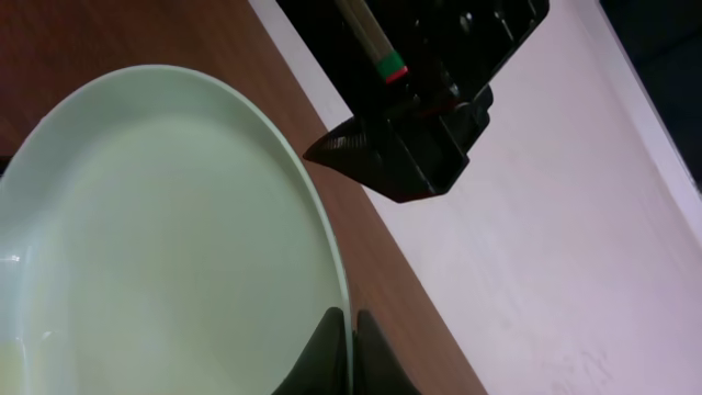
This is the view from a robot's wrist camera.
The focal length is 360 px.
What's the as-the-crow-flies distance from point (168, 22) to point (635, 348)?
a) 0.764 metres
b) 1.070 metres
a) 0.764 metres
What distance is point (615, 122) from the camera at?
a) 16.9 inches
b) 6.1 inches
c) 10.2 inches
a) 16.9 inches
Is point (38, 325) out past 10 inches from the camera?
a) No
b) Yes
a) No
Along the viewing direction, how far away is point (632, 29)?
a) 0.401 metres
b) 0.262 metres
a) 0.401 metres
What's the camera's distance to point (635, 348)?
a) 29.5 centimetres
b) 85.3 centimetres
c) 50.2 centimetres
c) 50.2 centimetres
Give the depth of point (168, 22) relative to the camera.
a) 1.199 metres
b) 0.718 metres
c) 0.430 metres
c) 0.430 metres
